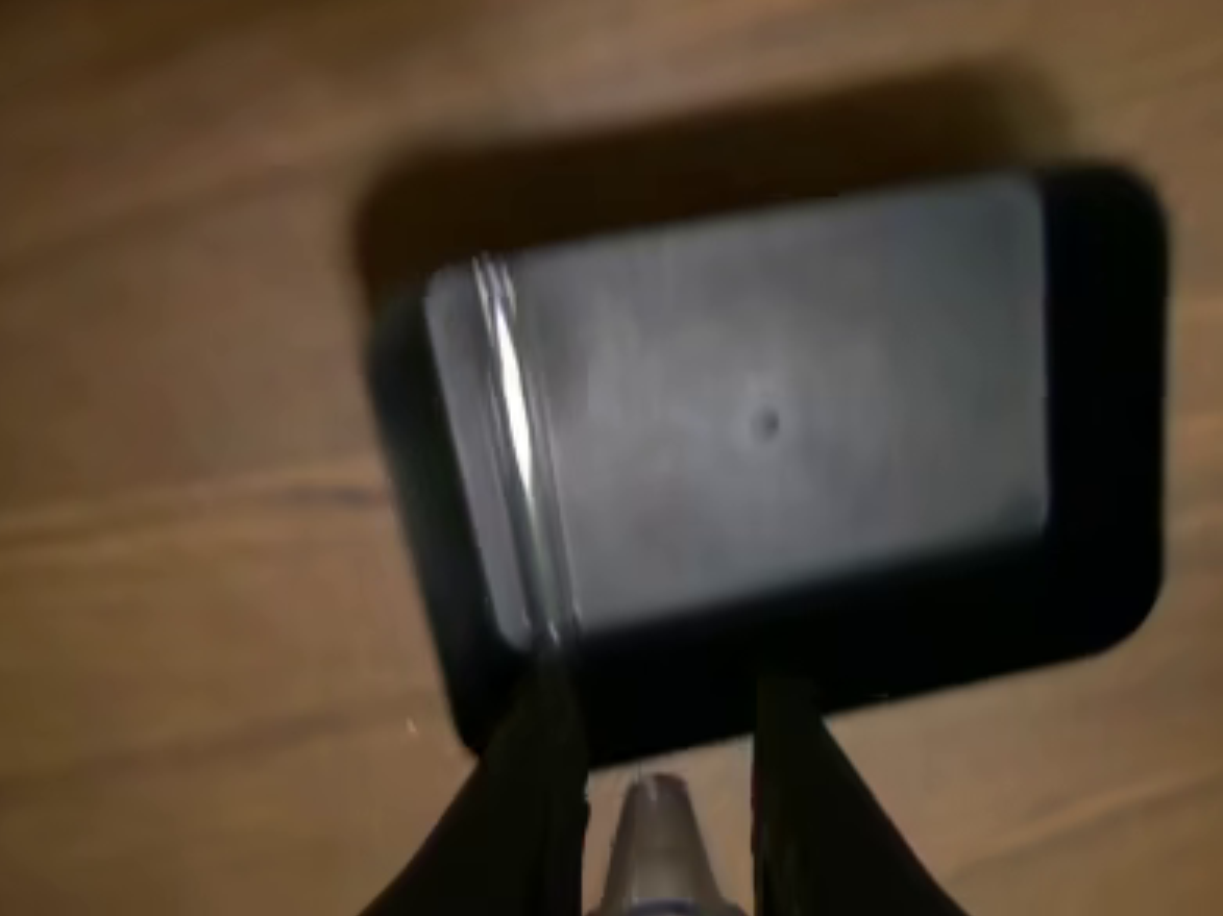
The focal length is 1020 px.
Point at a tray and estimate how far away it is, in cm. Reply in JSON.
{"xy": [939, 426], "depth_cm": 27.9}
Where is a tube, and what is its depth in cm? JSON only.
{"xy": [517, 458], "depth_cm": 26.1}
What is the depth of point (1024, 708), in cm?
31.8
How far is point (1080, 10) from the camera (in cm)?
25.4
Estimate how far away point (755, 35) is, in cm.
24.2
